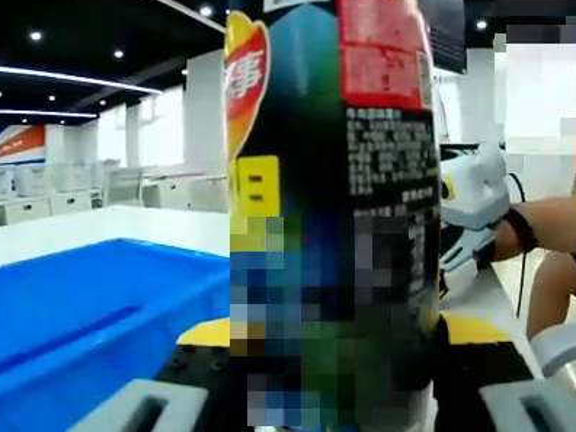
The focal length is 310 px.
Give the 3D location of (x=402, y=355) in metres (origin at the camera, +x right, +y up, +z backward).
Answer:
(0.029, -0.039, -0.073)

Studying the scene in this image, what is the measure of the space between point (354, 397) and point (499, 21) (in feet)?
15.153

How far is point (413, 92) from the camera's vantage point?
2.55 inches

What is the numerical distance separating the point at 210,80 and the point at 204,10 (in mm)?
1295

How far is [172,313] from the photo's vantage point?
0.446 ft

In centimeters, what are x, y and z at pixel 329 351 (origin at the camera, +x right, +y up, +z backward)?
(0.9, -3.4, -7.2)

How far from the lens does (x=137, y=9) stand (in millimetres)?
2776

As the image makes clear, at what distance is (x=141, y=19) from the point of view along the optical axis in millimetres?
3020

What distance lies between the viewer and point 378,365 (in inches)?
2.86

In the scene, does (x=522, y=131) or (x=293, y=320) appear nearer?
(x=293, y=320)

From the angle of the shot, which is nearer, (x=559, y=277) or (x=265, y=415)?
(x=265, y=415)

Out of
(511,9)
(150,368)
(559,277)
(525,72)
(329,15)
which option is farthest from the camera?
(525,72)

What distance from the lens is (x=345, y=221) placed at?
0.067 metres

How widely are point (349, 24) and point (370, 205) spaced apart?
0.140 feet

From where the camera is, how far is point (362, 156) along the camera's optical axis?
0.210 ft

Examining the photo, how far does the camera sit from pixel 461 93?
138.01 inches

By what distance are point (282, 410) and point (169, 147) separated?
5.705 meters
